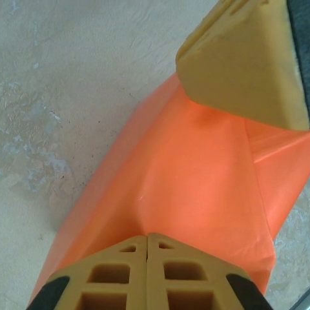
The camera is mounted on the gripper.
The paper at [186, 174] has a depth from the camera of 92 mm.
Relative to the camera, the point at [184, 97] sits at a depth of 95 mm.
The point at [198, 76] sits 79 mm from the camera.
The distance from the camera to the point at [271, 216] is 102 mm.
Relative to the camera, the point at [8, 89] sits at a depth of 210 mm.
The real-world distance between the point at [7, 187] and the paper at [186, 174] is approximately 189 mm.
